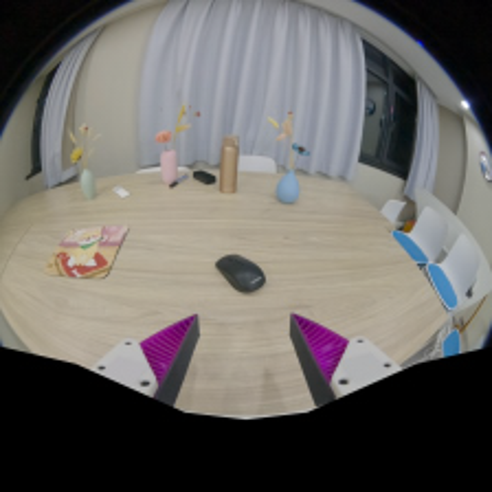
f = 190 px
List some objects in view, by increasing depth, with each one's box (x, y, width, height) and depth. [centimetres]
1. black computer mouse: [215, 255, 51, 37]; 35.1 cm
2. artificial flower: [156, 130, 15, 13]; 58.8 cm
3. brown bottle: [220, 136, 19, 57]; 58.9 cm
4. blue vase: [277, 169, 22, 35]; 63.4 cm
5. pink vase: [160, 149, 18, 36]; 67.0 cm
6. black case: [193, 171, 22, 14]; 75.1 cm
7. white chair: [380, 200, 26, 26]; 116.4 cm
8. white chair: [237, 156, 40, 18]; 127.2 cm

